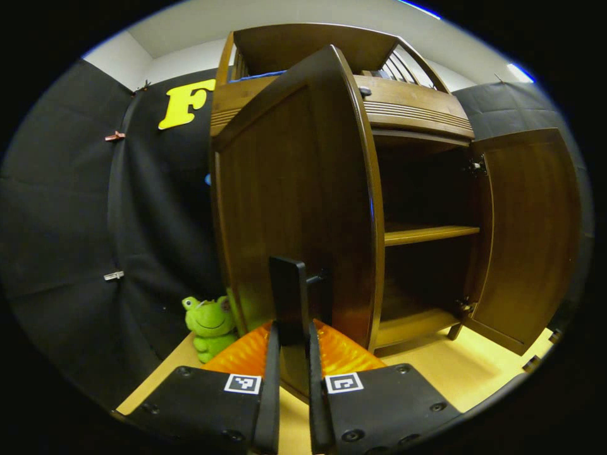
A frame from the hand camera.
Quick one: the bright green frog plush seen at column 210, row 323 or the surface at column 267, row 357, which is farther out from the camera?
bright green frog plush seen at column 210, row 323

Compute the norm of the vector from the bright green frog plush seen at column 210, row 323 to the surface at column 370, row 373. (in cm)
50.7

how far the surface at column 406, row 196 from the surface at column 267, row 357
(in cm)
73.0

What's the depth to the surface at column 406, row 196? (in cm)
66.4

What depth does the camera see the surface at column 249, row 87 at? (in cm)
29.8

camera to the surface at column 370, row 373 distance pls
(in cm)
5.9

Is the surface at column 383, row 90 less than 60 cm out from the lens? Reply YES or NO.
YES.

